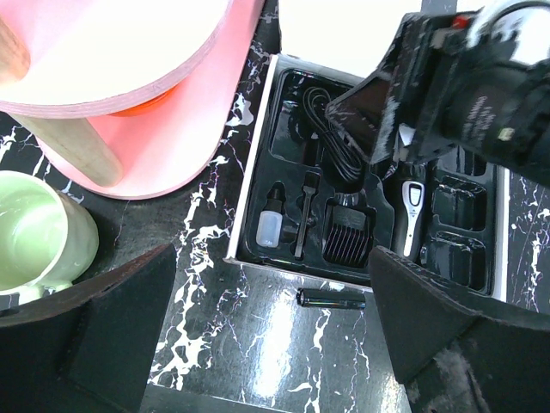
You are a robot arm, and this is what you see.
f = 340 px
Q: Which side of the image centre has room free of the slim clipper located at x=412, y=211, left or right?
A: Left
Q: Sweeping upward from the bottom border of the picture, would the slim clipper located at x=412, y=211 be reached before the battery-like cylinder located at x=331, y=298?
A: No
